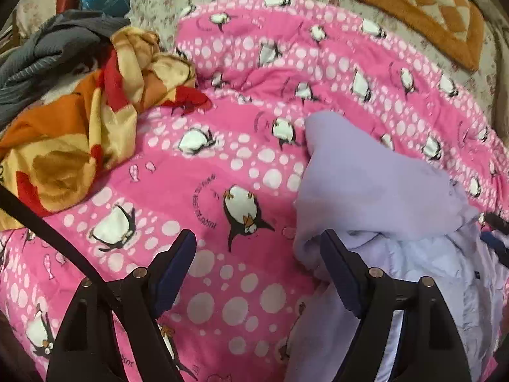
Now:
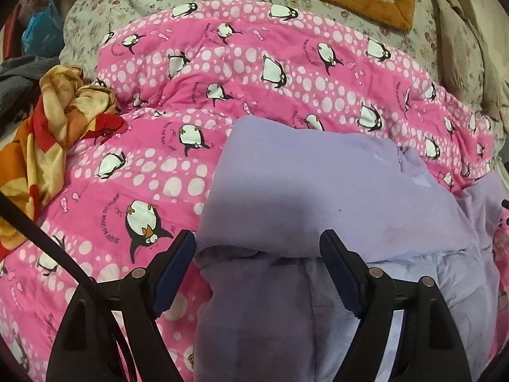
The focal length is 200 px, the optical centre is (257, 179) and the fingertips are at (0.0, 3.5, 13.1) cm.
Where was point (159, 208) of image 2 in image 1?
[259, 198]
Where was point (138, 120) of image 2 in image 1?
[223, 101]
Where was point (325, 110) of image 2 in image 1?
[398, 132]
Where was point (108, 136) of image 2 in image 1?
[189, 110]
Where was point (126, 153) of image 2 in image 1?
[213, 133]
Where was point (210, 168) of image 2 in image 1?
[304, 166]
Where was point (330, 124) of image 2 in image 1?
[400, 146]
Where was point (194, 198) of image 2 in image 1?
[292, 193]
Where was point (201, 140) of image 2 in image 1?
[292, 136]
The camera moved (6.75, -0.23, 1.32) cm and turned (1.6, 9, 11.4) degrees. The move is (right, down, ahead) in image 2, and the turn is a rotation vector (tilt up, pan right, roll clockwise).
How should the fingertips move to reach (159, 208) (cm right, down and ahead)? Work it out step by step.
In image 1: (259, 198)
Lens distortion: too large to triangulate
Estimated depth ≈ 16.5 cm
Right of the camera ≈ -9.0 cm
Down from the camera ≈ 2.7 cm
Offset = (right, down, depth) − fingertips = (-9.0, 2.7, 16.5) − (0.0, 3.5, 13.1) = (-9.0, -0.8, 3.4) cm
Between the fingers? no
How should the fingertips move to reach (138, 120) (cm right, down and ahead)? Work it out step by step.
In image 1: (223, 101)
Lens distortion: too large to triangulate
Estimated depth ≈ 25.8 cm
Right of the camera ≈ -18.2 cm
Down from the camera ≈ -8.9 cm
Offset = (right, down, depth) − fingertips = (-18.2, -8.9, 25.8) − (0.0, 3.5, 13.1) = (-18.2, -12.4, 12.7) cm
Between the fingers? no
